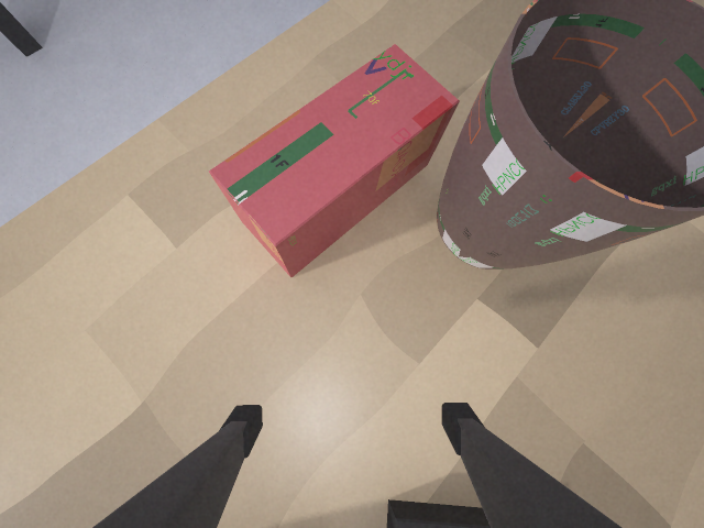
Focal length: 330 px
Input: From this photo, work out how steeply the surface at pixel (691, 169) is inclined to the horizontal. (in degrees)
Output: 88 degrees
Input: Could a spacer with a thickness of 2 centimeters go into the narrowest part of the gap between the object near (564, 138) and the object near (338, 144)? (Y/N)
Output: N
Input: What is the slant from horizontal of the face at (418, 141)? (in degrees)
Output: 89 degrees
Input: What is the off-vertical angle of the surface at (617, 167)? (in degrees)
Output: 6 degrees
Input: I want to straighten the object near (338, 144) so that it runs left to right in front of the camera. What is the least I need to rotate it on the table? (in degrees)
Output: 42 degrees
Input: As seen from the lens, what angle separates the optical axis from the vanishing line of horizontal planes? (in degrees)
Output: 74 degrees
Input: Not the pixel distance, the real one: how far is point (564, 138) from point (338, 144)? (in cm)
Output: 13 centimeters
